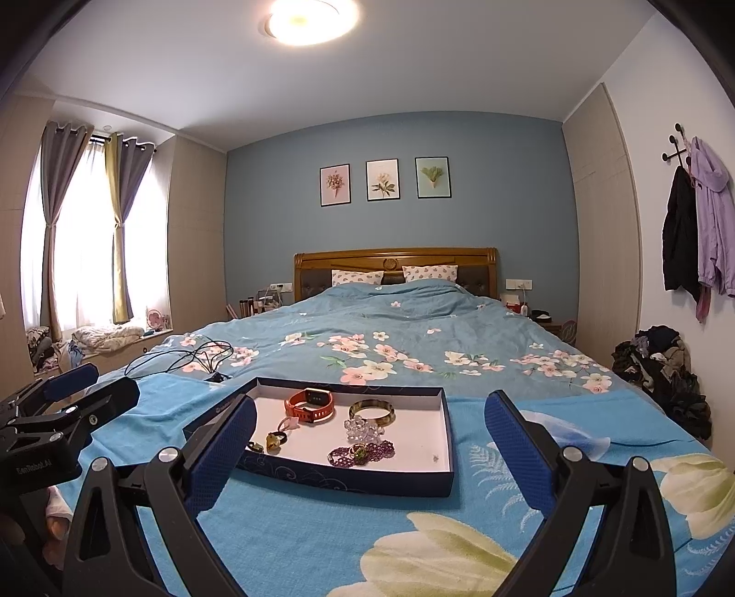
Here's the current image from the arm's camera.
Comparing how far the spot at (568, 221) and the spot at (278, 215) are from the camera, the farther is the spot at (278, 215).
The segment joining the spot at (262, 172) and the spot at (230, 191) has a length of 1.5 ft.
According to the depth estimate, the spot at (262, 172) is 8.3 ft from the camera.
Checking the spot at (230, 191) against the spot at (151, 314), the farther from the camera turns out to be the spot at (230, 191).
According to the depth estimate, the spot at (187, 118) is 5.4 ft from the camera.
